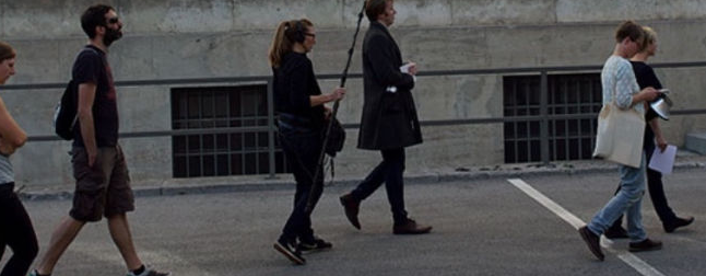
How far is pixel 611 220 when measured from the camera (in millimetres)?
7041

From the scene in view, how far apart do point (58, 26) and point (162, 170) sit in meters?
2.34

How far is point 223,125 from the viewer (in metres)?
13.9

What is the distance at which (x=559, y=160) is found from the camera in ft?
45.8

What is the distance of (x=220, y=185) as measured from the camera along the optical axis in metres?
10.8

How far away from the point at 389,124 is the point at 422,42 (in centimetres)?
601

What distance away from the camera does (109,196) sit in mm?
6689

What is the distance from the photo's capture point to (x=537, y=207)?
9.32 m

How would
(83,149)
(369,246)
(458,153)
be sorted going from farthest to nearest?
1. (458,153)
2. (369,246)
3. (83,149)

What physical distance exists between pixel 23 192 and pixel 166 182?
143cm

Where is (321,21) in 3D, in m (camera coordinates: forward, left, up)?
(13.91, 0.41, 1.56)

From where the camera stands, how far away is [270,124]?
11.2 m

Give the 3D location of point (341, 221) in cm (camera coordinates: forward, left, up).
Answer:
(905, 10, -73)

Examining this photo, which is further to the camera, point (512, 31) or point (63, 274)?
point (512, 31)

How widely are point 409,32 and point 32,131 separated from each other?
5.03 metres

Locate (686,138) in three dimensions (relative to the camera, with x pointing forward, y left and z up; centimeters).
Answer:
(1366, -450, -1)

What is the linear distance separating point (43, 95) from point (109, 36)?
24.3ft

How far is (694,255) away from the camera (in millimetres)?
7194

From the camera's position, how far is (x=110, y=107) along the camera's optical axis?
6.52 metres

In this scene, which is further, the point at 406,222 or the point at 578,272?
the point at 406,222

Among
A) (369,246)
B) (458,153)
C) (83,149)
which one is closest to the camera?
(83,149)

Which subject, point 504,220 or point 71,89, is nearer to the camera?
point 71,89

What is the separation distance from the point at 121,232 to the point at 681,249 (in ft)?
12.9
